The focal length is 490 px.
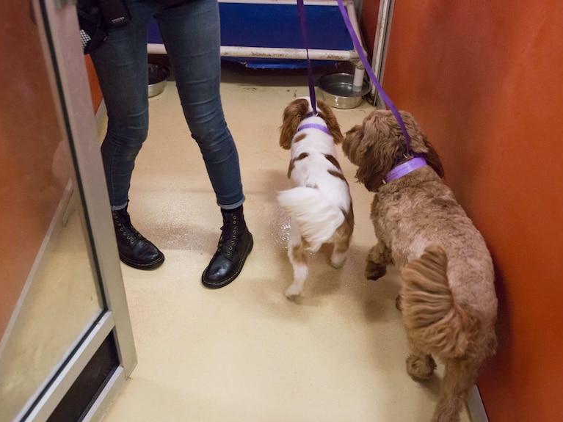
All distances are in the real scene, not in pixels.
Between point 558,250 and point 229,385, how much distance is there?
3.11 feet

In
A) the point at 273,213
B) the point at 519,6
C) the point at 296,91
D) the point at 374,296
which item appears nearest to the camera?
the point at 519,6

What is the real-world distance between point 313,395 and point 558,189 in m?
0.86

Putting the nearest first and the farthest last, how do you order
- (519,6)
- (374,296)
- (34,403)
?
(34,403)
(519,6)
(374,296)

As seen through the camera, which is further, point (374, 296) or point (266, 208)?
point (266, 208)

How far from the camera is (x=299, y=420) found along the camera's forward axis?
4.51 feet

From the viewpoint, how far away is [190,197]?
7.14ft

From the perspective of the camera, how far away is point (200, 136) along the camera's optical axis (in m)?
1.55

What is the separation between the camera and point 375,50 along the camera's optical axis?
2751mm

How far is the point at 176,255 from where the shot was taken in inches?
74.1

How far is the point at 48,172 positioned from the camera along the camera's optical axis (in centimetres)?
136

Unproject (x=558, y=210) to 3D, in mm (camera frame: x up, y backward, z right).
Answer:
(2, -1053, 591)

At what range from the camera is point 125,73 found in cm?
129

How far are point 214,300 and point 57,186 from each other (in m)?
0.65

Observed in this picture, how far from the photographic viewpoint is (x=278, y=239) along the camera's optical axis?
6.50 ft

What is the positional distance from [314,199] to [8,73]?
2.84 ft

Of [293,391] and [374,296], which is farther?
[374,296]

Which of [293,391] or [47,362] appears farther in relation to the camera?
[293,391]

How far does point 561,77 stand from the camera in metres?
1.09

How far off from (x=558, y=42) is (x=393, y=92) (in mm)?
1526

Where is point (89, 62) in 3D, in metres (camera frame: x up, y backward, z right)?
(0.69, -2.28, -0.89)

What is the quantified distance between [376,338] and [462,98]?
0.85 m

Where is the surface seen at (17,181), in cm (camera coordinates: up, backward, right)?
(8, -137, -73)
